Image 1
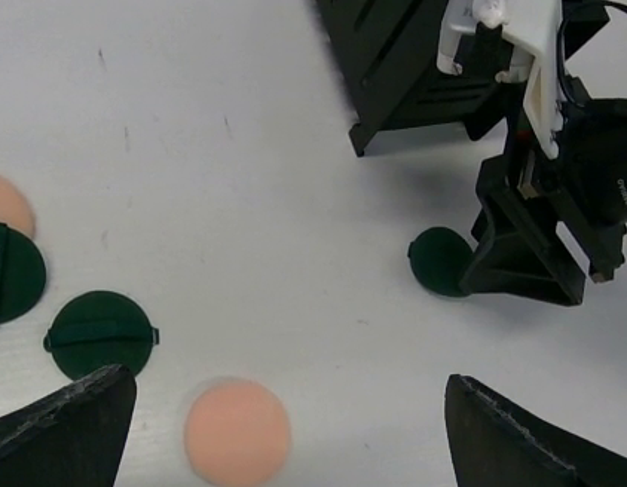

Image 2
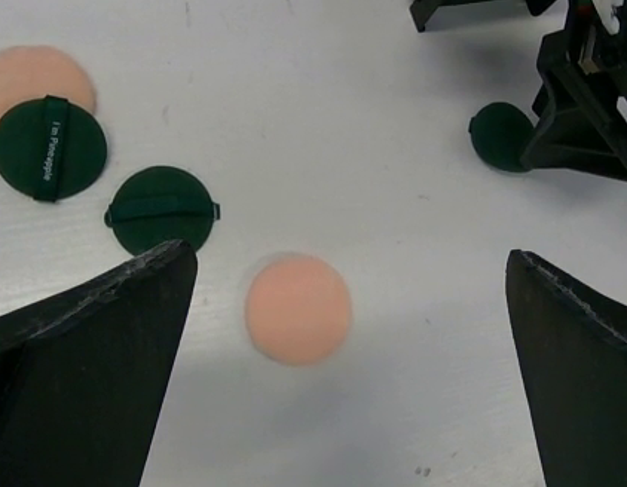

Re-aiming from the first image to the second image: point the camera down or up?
down

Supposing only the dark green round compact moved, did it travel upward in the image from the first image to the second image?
yes

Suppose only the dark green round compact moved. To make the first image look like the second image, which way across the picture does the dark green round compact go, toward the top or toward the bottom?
toward the top

